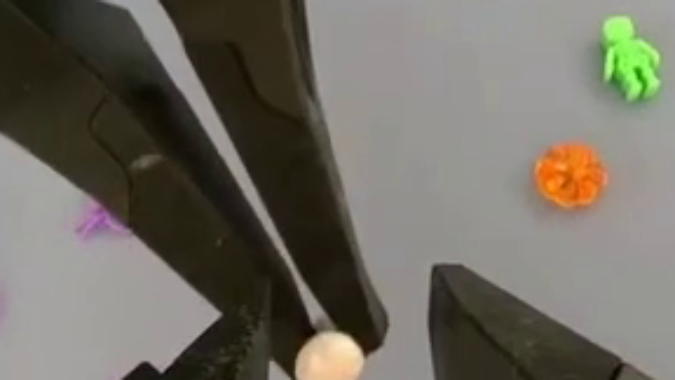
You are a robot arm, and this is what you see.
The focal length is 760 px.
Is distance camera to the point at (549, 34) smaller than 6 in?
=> Nope.
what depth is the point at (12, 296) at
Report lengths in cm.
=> About 29.9 cm.
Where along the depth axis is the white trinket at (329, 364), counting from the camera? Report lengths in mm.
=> About 108 mm.
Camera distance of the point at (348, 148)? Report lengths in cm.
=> About 31.1 cm.
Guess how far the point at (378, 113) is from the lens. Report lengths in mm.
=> About 318 mm.
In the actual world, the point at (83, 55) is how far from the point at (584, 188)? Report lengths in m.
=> About 0.221 m.
